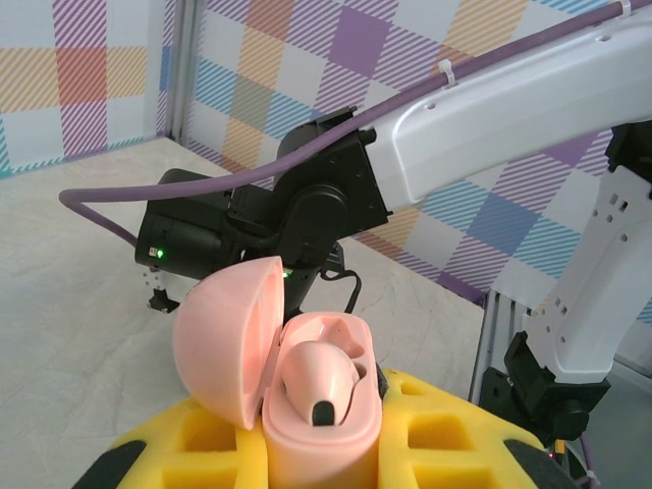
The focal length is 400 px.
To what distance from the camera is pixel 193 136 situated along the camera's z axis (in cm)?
89.6

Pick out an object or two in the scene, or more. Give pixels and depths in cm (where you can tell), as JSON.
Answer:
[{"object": "cable", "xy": [204, 183]}, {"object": "open pink case", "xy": [322, 408], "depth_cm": 6.1}]

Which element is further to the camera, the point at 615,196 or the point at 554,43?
the point at 615,196

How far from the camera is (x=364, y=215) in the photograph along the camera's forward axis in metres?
0.246

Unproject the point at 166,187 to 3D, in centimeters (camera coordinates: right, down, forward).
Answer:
(-9.1, -3.4, 23.5)

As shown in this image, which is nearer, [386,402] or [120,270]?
[386,402]

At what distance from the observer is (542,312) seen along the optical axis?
38.7 centimetres

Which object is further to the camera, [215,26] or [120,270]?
[215,26]

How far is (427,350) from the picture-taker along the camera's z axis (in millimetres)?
552

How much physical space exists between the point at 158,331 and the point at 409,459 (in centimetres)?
44.2

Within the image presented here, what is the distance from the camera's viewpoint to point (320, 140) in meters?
0.228

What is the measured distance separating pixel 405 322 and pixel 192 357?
0.554 meters

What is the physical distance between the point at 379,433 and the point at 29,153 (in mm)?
753

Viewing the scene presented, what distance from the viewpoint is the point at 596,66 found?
207 mm

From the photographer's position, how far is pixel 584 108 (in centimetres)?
21.9

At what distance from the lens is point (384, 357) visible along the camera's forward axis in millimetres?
519

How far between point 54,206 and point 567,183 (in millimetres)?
764

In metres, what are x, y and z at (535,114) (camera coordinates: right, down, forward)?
(0.120, -0.073, 0.221)
